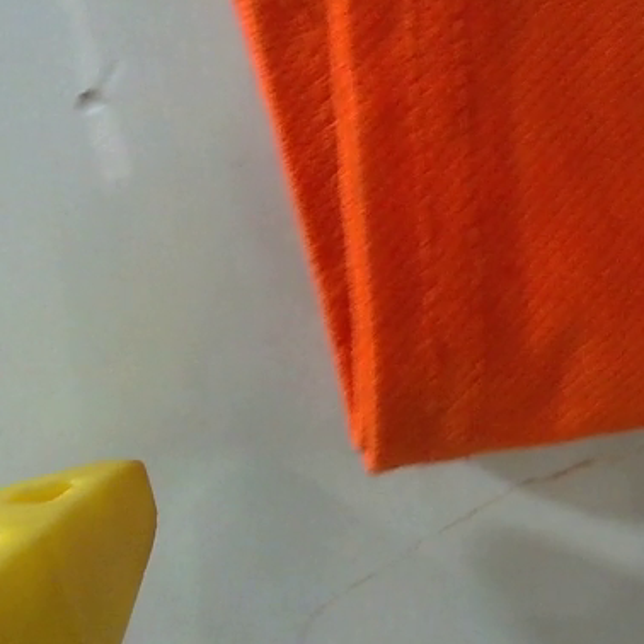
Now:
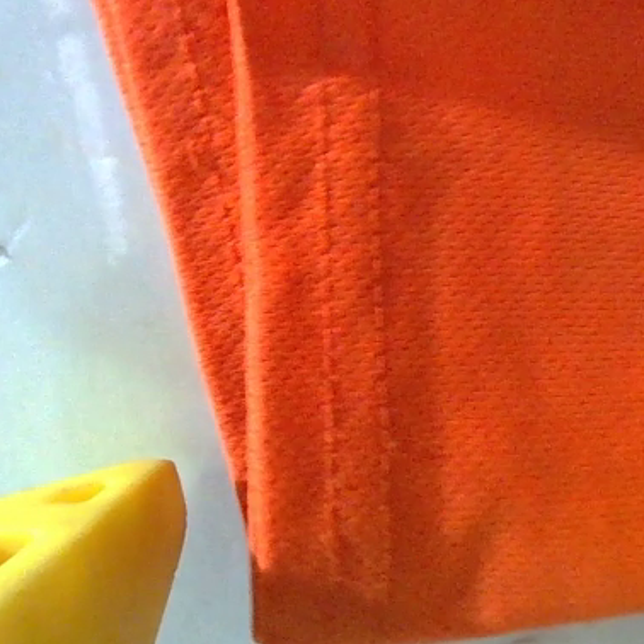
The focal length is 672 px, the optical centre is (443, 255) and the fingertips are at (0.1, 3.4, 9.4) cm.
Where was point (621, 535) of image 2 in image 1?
out of view
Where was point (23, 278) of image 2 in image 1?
[116, 126]
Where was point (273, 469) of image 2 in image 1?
[374, 284]
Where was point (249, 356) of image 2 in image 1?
[343, 186]
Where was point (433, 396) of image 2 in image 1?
[517, 218]
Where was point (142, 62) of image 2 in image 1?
out of view
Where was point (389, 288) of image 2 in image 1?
[474, 116]
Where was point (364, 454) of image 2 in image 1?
[455, 270]
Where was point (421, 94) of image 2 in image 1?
out of view
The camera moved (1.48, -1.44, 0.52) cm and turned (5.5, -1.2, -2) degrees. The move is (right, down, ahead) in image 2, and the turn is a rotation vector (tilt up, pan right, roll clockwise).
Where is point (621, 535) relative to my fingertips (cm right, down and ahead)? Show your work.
Same point in image 1: out of view, so can't triangulate
Depth by eye: about 9.8 cm
Right of the camera = (x - centre x) * depth / focal length = (621 - 443) * 9.8 / 672 = 2.6 cm
Down from the camera = (y - centre y) * depth / focal length = (535 - 255) * 9.8 / 672 = 4.1 cm
From the fingertips = (right, down, depth) - fingertips = (2.6, 4.1, 9.8) - (0.1, 3.4, 9.4) = (2.5, 0.7, 0.4) cm
Would closing now pinch that exact spot? maybe
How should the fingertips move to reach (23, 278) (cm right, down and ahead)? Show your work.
Same point in image 1: (116, 126)
Lens distortion: small
With the camera's turn undone = (116, 126) rotated by (-5.5, 1.2, 2) degrees = (141, 182)
Parallax in x = 141 - 23 = 118 px
Pixels from centre = 141 - 443 = -302 px
Depth = (focal length * move right - pixels from centre * move ahead) / parallax = (672 * 1.48 - (-302) * 0.52) / 118 = (994.56 - (-157.04)) / 118 = 1151.6 / 118 = 9.8 cm
Right of the camera = (x - centre x) * depth / focal length = (23 - 443) * 9.8 / 672 = -6.1 cm
Down from the camera = (y - centre y) * depth / focal length = (278 - 255) * 9.8 / 672 = 0.3 cm
From the fingertips = (right, down, depth) - fingertips = (-6.1, 0.3, 9.8) - (0.1, 3.4, 9.4) = (-6.2, -3.1, 0.4) cm
Would closing now pinch that exact spot? no
